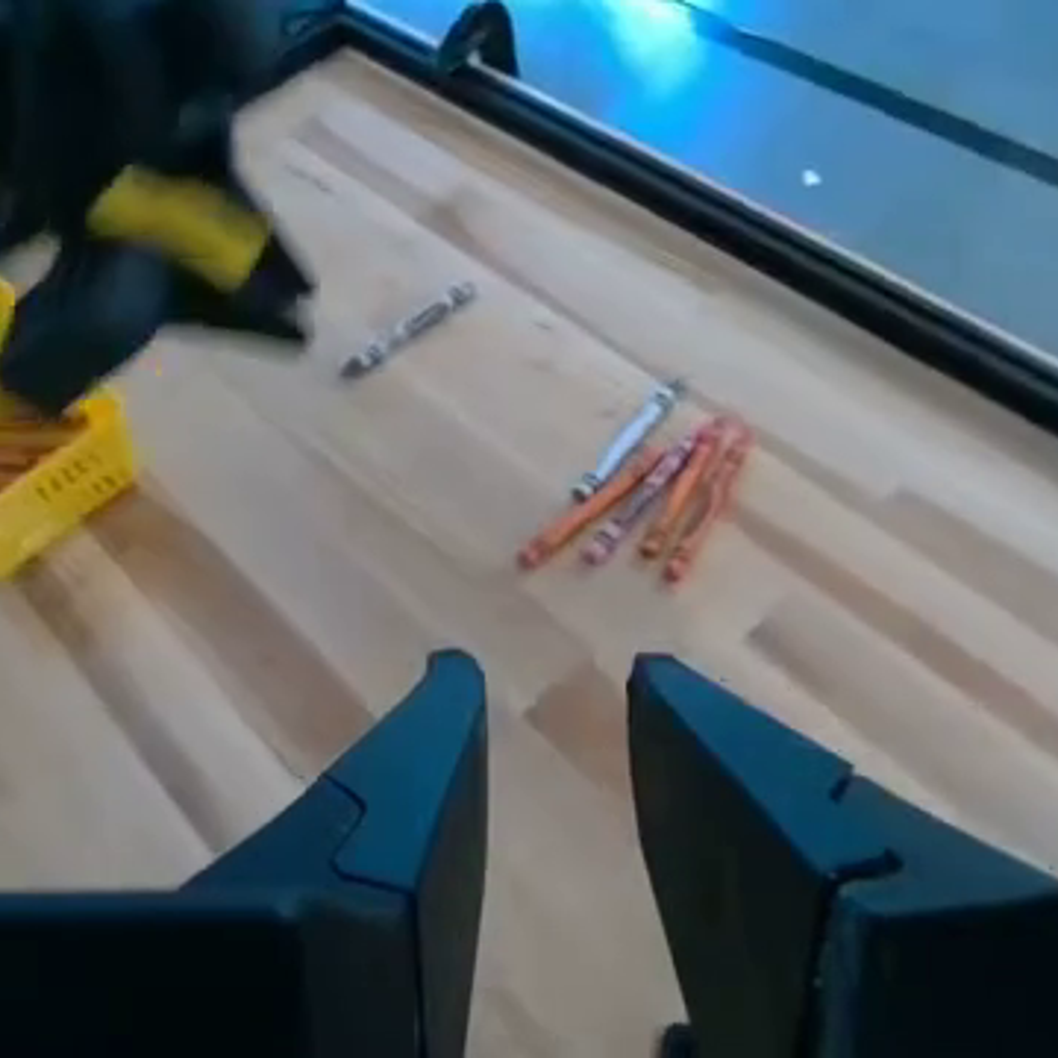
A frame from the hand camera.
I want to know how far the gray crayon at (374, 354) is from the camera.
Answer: 531 mm
